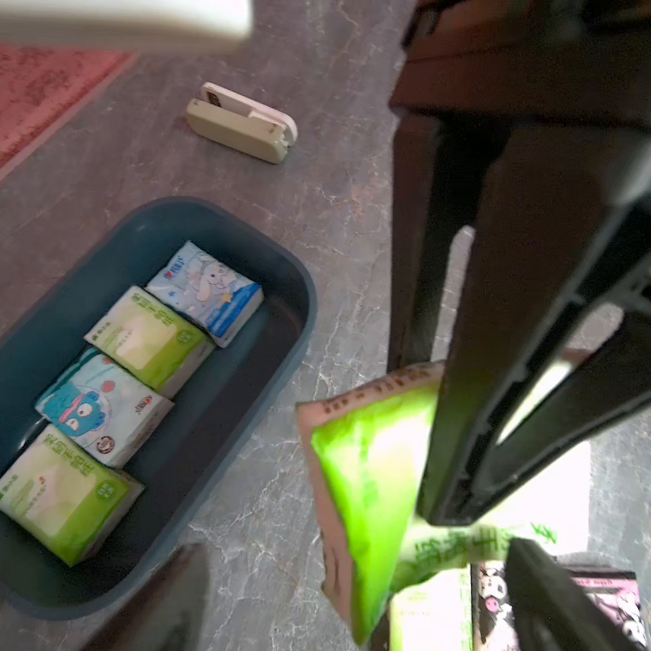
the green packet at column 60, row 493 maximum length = 7.7 cm
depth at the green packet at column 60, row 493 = 25.0 cm
